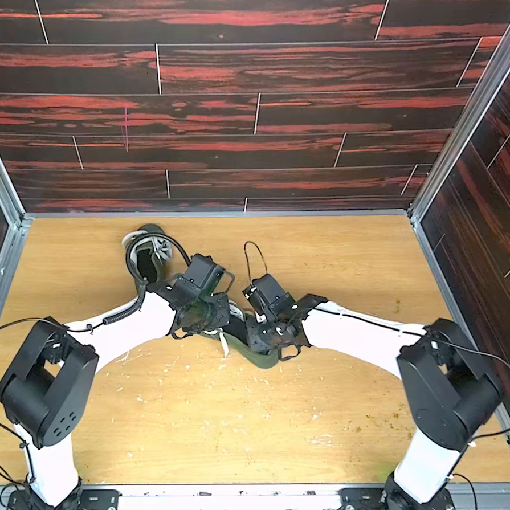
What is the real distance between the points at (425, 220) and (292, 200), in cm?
41.3
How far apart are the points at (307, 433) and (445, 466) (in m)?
0.325
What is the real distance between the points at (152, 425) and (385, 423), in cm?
47.7
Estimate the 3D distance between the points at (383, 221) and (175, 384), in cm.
76.2
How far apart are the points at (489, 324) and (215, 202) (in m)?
0.738
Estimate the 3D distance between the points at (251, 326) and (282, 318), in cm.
16.6
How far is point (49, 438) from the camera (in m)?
0.479
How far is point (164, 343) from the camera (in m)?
0.969
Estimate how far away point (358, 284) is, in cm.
107.4
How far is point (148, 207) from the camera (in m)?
1.247
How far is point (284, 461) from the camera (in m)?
0.813
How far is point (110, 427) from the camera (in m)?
0.854
